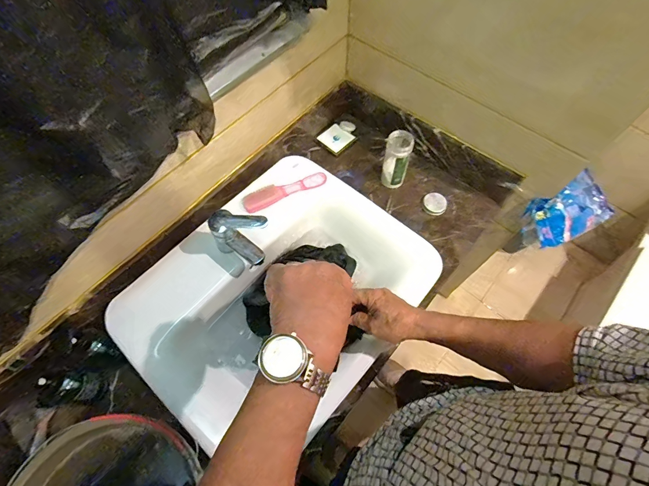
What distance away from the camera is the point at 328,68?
2.867 feet

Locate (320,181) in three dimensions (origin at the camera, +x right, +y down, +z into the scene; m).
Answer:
(-0.009, -0.141, 0.786)

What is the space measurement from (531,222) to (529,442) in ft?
2.294

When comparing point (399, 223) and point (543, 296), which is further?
point (543, 296)

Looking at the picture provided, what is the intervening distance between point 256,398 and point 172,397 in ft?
1.322

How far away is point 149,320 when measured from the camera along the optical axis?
0.669 m

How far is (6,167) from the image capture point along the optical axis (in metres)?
0.427

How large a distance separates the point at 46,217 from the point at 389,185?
0.702m

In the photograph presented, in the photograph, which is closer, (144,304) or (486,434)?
(486,434)

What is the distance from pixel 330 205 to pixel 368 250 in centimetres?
13.5

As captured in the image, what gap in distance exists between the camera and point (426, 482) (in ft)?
0.991

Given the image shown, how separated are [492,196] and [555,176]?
16.0 cm

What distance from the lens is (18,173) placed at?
17.20 inches

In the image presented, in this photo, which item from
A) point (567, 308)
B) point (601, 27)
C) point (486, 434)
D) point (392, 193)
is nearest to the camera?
point (486, 434)

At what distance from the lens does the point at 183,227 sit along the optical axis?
2.604ft

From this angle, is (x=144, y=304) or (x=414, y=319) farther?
(x=144, y=304)

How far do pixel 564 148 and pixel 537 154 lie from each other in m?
0.054

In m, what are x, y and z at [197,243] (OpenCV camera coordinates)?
(-0.267, 0.001, 0.722)

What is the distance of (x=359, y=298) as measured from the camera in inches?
22.64

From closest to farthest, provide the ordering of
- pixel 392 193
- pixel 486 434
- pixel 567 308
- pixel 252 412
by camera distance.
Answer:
pixel 252 412 → pixel 486 434 → pixel 392 193 → pixel 567 308

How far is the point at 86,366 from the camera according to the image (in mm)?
713

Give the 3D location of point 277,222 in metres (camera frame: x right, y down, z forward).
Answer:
(-0.107, -0.047, 0.787)

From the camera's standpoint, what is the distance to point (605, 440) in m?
0.223
